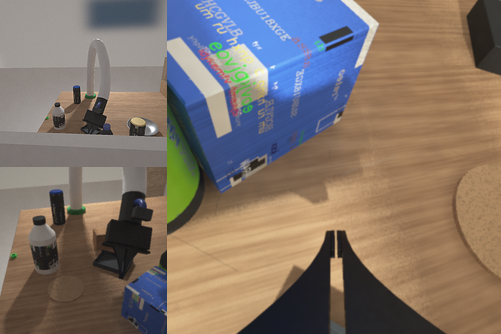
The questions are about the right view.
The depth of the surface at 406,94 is nine inches.
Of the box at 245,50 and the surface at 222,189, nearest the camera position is the box at 245,50.
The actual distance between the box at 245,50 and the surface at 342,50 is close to two inches.
